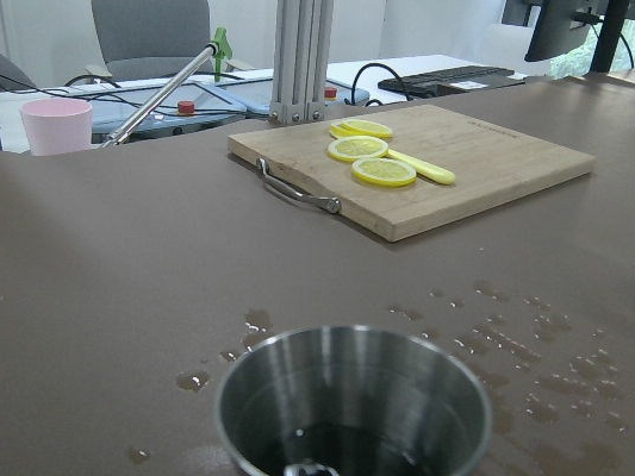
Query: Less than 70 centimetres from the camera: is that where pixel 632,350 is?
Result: Yes.
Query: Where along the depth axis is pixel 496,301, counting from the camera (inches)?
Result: 14.6 inches.
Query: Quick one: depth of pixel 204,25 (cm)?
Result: 211.3 centimetres.
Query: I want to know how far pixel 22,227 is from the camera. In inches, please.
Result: 15.7 inches.
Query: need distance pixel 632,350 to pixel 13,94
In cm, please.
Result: 111.9 centimetres.
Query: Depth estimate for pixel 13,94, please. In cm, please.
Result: 106.1 centimetres.
